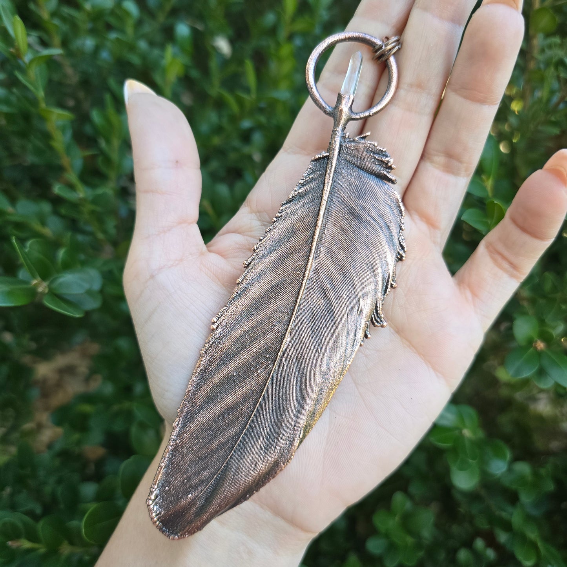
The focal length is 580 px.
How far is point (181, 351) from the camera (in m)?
0.176
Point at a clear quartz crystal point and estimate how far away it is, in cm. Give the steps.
Location: (352, 75)
Edge pixels: (346, 95), (359, 51)
Size in the image = √((359 − 346)² + (95 − 51)²) = 46 px
Real size ≈ 1.5 cm
Distance from the camera = focal length × real size ÷ size in the image = 580 × 1.5 ÷ 46 = 18.9 cm
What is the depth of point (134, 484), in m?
0.179
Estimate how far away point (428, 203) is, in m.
0.194
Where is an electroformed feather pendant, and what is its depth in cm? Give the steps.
Location: (287, 321)
Edge pixels: (185, 536), (396, 39)
Size in the image = √((396 − 185)² + (536 − 39)²) = 540 px
Real size ≈ 15.9 cm
Distance from the camera = focal length × real size ÷ size in the image = 580 × 15.9 ÷ 540 = 17.1 cm
